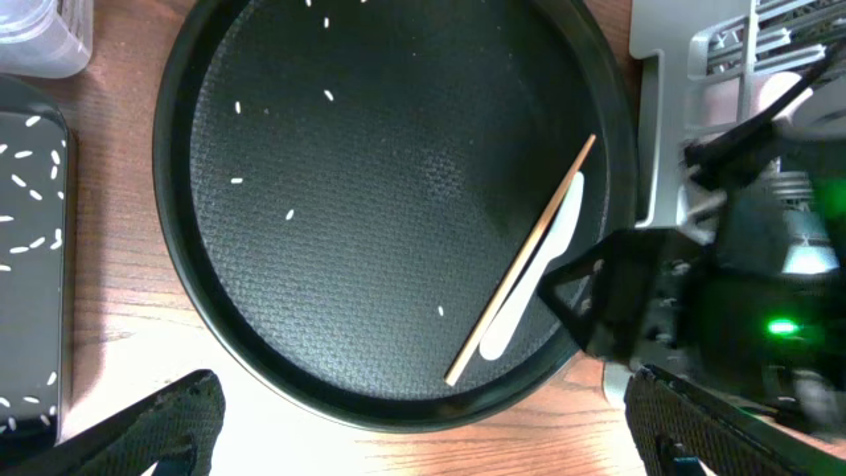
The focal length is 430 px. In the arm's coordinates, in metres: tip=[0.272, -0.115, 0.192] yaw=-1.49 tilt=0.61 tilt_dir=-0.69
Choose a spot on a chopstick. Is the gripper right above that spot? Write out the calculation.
Chopstick: at (547, 216)
Where the gripper would land: (289, 281)
Gap right in the picture ~ 0.203 m
Gap up in the picture ~ 0.045 m
Picture right, in the arm's axes = (cos(yaw), sin(yaw)) = (cos(-1.49), sin(-1.49)) = (0.081, -0.997)
Picture up, in the arm's axes = (-sin(yaw), cos(yaw)) = (0.997, 0.081)
Move = gap right * picture right + gap up * picture up = 0.203 * (0.081, -0.997) + 0.045 * (0.997, 0.081) = (0.061, -0.199) m
Goal = tip + move = (0.272, -0.115) + (0.061, -0.199) = (0.333, -0.314) m
Distance to move = sqrt(0.061**2 + (-0.199)**2) = 0.208 m
Lined up (within 0.02 m)? 0.208 >= 0.02, so no
